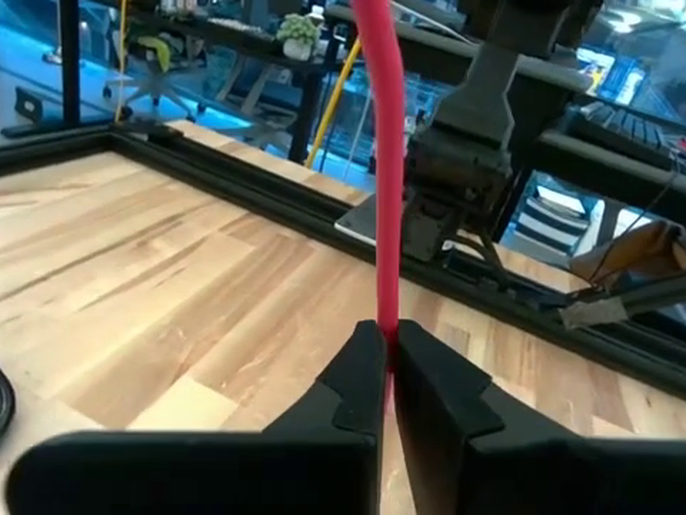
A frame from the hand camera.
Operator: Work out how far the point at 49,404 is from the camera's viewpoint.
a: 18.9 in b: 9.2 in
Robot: b
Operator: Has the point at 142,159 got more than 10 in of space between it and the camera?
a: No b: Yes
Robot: b
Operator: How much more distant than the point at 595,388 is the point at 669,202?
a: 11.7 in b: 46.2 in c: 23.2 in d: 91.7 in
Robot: a
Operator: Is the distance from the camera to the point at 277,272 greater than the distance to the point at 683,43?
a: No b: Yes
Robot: a
